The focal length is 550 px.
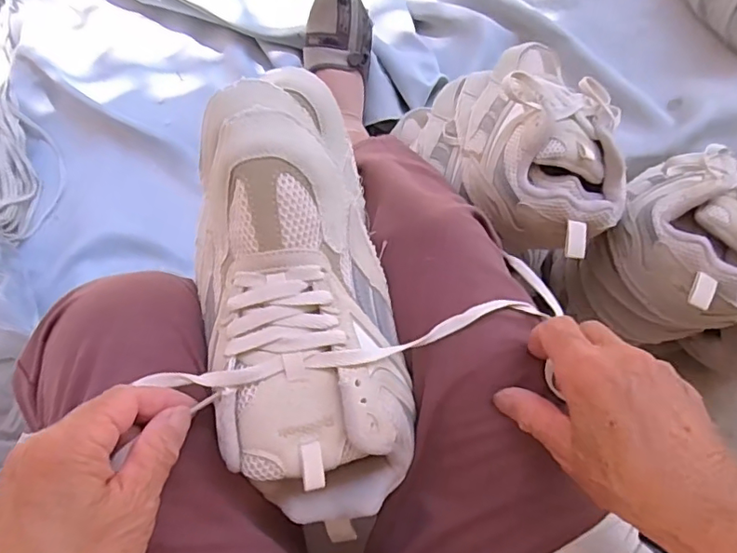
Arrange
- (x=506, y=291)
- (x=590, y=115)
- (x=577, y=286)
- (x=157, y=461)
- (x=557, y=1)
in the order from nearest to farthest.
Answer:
1. (x=157, y=461)
2. (x=506, y=291)
3. (x=590, y=115)
4. (x=577, y=286)
5. (x=557, y=1)

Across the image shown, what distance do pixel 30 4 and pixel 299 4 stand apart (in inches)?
16.02

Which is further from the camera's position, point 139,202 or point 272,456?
point 139,202

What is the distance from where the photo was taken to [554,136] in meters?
0.448

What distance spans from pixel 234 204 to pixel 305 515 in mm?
184

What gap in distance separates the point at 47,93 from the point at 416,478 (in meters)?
0.785

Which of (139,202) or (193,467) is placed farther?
(139,202)

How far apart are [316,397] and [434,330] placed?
80 mm

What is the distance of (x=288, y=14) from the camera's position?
807mm

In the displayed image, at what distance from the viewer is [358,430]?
0.963ft

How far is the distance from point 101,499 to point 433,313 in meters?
0.194

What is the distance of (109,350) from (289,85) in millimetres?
198

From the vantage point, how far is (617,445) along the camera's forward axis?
0.832 ft

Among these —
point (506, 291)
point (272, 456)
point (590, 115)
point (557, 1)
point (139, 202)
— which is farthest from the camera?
point (557, 1)

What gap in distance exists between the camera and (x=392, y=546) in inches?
14.22

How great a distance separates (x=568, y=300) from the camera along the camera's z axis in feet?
2.111

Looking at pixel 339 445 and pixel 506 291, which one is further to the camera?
pixel 506 291

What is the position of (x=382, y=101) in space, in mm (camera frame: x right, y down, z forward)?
(19, -230, 724)

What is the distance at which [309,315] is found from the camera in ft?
0.968

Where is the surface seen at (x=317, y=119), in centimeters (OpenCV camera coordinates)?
(-3.4, -10.4, 36.6)

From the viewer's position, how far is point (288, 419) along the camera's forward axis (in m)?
0.287

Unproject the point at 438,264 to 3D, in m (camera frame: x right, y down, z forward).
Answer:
(0.044, -0.007, 0.347)

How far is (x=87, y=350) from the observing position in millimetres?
301
